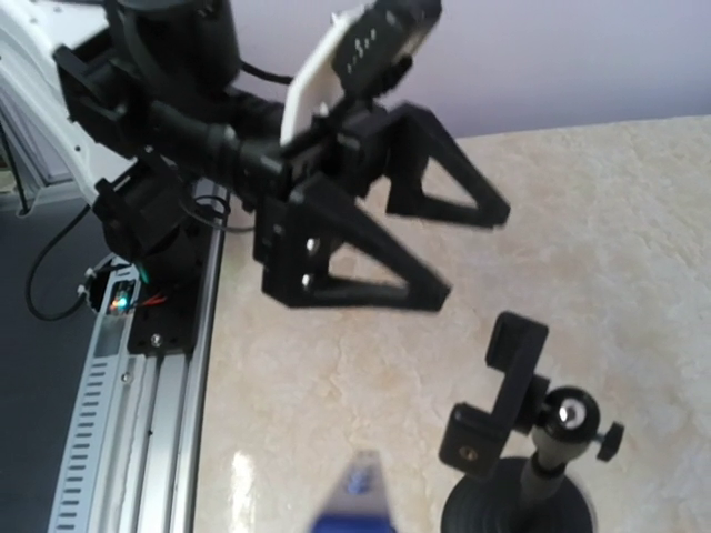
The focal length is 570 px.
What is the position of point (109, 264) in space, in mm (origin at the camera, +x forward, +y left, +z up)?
(629, 280, 2)

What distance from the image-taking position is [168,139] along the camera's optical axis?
0.316 m

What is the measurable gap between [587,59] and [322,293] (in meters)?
0.573

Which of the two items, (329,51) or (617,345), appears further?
(617,345)

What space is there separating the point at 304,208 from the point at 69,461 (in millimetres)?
387

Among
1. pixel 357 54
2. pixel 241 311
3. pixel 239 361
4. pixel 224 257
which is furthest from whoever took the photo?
pixel 224 257

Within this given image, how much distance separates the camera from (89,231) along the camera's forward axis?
0.671 m

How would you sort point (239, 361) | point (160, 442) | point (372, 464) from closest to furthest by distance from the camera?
point (372, 464) < point (160, 442) < point (239, 361)

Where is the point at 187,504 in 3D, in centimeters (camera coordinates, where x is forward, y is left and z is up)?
(43.6, 13.4, -19.6)

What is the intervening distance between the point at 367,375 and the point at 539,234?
9.32 inches

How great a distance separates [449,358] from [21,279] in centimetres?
51.0

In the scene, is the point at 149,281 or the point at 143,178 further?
the point at 149,281

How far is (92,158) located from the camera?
45.8 cm

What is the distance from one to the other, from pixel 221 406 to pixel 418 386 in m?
0.176

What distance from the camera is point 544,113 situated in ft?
2.376

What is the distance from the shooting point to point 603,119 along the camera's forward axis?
28.89 inches

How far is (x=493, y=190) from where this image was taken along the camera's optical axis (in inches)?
11.92

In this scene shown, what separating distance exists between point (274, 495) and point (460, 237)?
1.038ft

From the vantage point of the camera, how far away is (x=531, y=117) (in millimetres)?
728

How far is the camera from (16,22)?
13.39 inches

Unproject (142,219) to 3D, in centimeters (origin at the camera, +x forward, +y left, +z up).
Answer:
(47.4, 18.0, 4.1)

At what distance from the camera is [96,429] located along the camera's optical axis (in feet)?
1.609

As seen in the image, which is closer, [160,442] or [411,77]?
[160,442]
